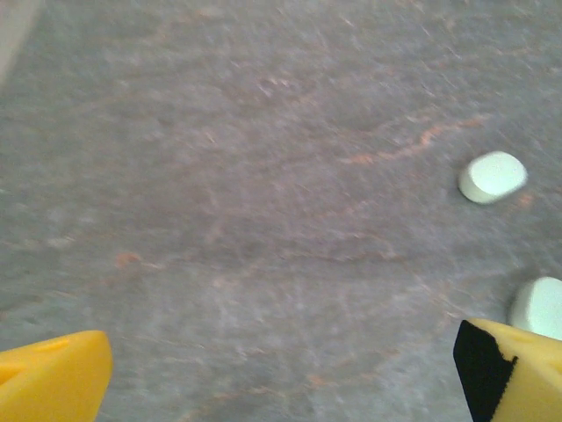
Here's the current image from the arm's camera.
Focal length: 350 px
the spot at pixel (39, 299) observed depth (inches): 10.6
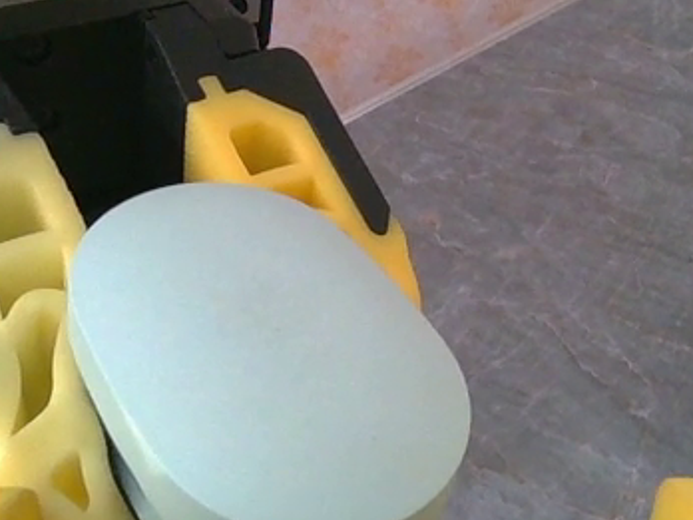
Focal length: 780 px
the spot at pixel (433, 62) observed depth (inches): 33.4
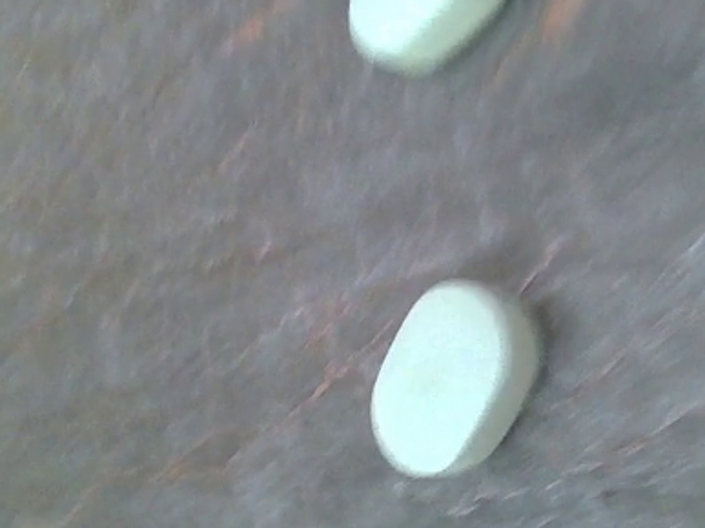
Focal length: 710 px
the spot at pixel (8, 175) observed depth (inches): 21.6
